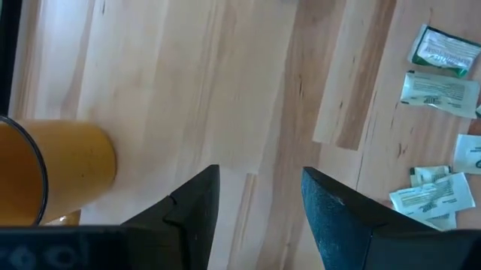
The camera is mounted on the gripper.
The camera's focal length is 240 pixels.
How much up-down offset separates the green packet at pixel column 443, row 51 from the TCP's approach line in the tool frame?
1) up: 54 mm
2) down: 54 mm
1

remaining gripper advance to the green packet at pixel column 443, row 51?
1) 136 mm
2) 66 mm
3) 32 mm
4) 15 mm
1

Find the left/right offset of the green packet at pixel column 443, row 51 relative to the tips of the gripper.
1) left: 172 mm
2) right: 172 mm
2

